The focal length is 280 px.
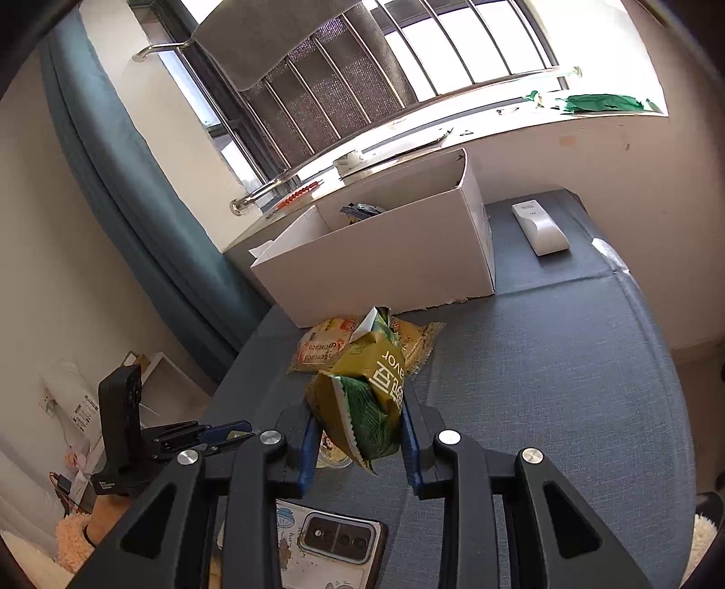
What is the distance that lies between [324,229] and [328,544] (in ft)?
1.594

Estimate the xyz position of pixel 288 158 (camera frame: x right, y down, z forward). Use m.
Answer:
(-0.275, -0.618, 0.969)

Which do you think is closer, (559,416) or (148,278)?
(559,416)

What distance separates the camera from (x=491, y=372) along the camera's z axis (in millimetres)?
208

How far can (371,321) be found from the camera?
0.357ft

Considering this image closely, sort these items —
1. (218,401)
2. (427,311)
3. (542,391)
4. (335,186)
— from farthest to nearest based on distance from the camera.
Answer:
(335,186) > (218,401) > (427,311) > (542,391)

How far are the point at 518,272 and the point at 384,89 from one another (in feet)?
2.610

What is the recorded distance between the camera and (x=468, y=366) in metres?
0.224

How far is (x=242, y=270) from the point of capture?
0.790m

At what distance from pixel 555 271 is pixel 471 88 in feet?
2.355

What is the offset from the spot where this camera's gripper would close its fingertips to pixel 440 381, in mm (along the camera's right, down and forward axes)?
(71, 23, 100)

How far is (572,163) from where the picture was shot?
0.317 metres

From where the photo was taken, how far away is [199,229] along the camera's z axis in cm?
67.5

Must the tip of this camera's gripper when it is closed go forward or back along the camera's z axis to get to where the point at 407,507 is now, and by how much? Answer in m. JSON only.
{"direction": "forward", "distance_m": 0.028}

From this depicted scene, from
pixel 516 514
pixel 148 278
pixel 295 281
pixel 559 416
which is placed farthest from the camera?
pixel 148 278

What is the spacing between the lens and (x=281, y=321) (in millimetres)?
472

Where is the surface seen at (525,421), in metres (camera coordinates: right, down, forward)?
(0.119, 0.077, 0.161)

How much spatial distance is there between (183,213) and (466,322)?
752mm

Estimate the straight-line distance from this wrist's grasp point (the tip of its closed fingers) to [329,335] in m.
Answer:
0.207

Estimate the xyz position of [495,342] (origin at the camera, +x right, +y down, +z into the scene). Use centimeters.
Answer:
(12.3, 2.6, 22.7)

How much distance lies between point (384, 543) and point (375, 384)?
143 millimetres

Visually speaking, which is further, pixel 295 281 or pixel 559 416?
pixel 295 281

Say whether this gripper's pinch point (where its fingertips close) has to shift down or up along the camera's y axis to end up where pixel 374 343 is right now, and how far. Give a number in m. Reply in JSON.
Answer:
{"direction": "up", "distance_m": 0.026}

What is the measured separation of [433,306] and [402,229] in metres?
0.099

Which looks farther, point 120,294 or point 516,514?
point 120,294

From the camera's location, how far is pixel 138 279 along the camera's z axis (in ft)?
2.386

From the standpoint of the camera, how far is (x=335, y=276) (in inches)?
12.53
